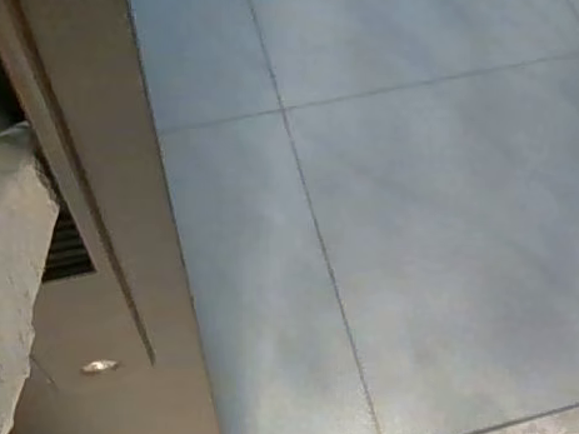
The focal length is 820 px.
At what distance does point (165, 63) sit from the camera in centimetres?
136.6

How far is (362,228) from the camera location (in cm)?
126.1

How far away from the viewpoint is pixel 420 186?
129.3cm

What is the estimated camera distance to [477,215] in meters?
1.27

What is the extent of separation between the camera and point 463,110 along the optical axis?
1356mm

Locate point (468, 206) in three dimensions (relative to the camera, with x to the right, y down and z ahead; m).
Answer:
(0.283, -0.018, 1.281)

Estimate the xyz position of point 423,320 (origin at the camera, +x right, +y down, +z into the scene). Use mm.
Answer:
(197, 151, 1201)

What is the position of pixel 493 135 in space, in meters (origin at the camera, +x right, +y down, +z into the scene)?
(0.339, -0.138, 1.338)

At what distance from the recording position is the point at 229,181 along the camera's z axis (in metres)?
1.28

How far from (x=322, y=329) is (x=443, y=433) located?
224mm

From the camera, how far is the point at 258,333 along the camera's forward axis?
3.896 ft

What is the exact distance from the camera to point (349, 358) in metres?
1.18

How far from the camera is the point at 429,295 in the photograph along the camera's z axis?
121.7 centimetres
